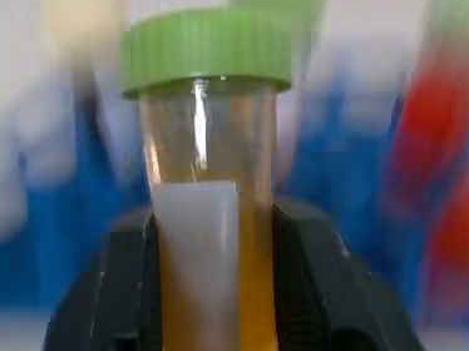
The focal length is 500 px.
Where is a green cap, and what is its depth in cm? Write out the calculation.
Location: (218, 41)
Edge pixels: (122, 55), (290, 46)
Span in the image = √((290 − 122)² + (55 − 46)²) = 168 px
Real span ≈ 3.0 cm
Distance = focal length × real span / span in the image = 500 × 3.0 / 168 = 8.9 cm
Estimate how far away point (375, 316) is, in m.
0.067
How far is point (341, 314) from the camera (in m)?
0.067
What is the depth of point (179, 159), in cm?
8.9
